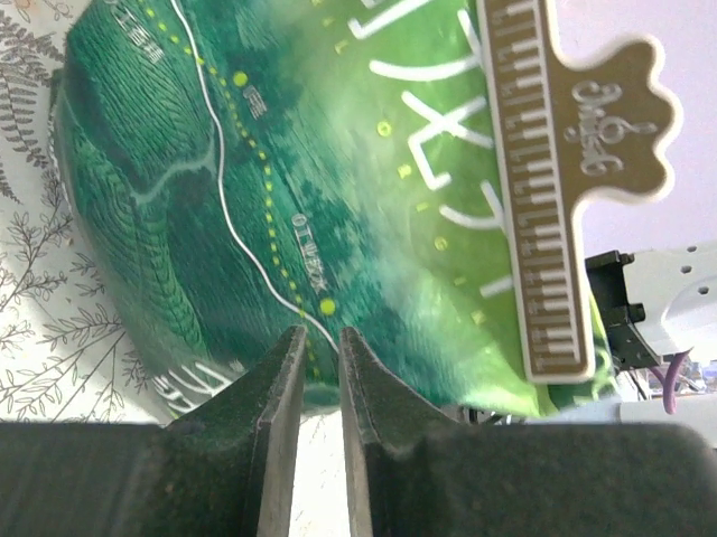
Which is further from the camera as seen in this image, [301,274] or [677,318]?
[677,318]

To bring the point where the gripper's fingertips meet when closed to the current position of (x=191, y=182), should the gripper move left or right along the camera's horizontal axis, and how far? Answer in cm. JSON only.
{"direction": "left", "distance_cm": 4.4}

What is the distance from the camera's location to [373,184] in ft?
0.49

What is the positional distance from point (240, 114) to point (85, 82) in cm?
5.9

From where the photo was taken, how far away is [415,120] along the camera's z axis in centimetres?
14.8

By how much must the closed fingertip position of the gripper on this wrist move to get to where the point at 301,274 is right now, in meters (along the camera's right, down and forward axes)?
(-0.007, -0.018, 0.001)

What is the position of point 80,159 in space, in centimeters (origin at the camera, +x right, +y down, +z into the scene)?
(-9.9, -3.9, 16.5)

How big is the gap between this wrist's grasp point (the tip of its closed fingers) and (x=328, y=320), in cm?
0.5

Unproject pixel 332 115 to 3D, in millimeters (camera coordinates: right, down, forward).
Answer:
(-8, -47, 149)

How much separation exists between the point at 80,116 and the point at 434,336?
142 millimetres

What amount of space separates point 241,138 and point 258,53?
28 mm

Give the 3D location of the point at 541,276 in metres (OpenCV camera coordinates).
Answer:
(0.052, 0.002, 0.141)

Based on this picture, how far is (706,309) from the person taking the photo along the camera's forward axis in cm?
33.6

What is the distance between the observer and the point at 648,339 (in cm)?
35.6

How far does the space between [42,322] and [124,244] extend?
2.76 inches

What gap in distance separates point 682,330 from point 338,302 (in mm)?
305

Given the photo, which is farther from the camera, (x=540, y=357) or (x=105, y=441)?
(x=540, y=357)

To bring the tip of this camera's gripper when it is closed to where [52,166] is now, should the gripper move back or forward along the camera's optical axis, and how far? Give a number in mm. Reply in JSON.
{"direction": "forward", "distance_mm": 68}

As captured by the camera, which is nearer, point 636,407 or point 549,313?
point 549,313

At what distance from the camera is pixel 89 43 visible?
0.16 metres

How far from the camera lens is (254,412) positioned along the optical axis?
0.264 ft

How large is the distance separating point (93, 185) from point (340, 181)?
0.290 feet

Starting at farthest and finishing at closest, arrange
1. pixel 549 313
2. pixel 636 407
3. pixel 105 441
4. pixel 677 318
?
pixel 636 407 → pixel 677 318 → pixel 549 313 → pixel 105 441

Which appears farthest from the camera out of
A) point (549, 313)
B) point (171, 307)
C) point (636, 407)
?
point (636, 407)

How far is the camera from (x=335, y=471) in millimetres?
295

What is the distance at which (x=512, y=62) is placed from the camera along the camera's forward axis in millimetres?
141

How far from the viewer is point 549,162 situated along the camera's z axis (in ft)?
0.46
